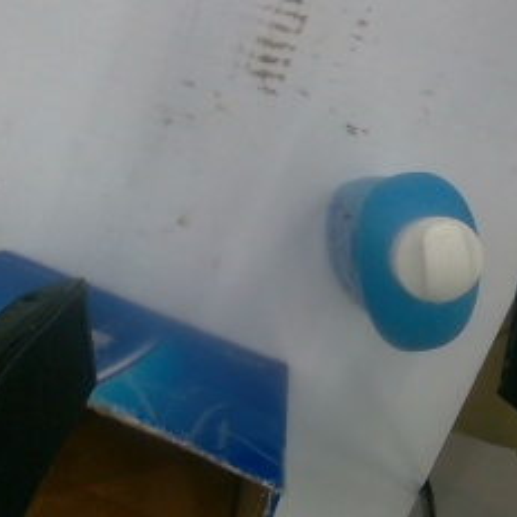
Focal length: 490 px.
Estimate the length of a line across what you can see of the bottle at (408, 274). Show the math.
Actual size ≈ 7.9 cm
Edges: (395, 176), (419, 349)
Size in pixels = √((419 - 395)² + (349 - 176)²) = 175 px
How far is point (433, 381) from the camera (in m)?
0.38
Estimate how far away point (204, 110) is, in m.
0.37
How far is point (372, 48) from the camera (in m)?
0.35
